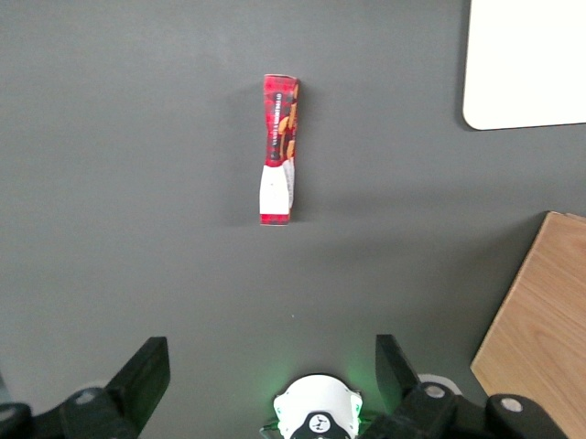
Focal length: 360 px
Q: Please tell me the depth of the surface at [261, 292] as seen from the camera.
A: 65.4 centimeters.
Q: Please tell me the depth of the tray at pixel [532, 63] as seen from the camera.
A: 52.7 centimeters.
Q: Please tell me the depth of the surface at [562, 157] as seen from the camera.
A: 57.4 centimeters.
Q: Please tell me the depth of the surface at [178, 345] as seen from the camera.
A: 68.8 centimeters.
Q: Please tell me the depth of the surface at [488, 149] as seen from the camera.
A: 57.0 centimeters.
